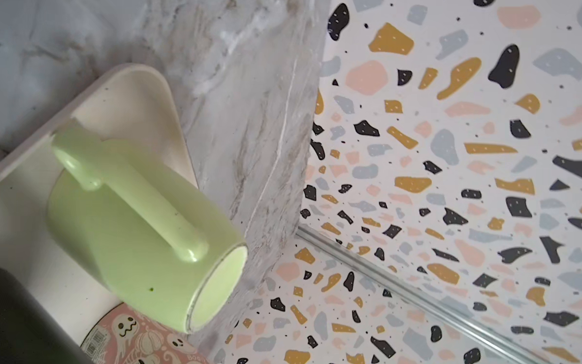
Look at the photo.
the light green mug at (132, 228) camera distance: 15.3 centimetres
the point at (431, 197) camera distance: 64.6 centimetres
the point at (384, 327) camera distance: 86.0 centimetres
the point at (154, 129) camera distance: 22.4 centimetres
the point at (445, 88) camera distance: 49.8 centimetres
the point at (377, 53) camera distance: 50.5 centimetres
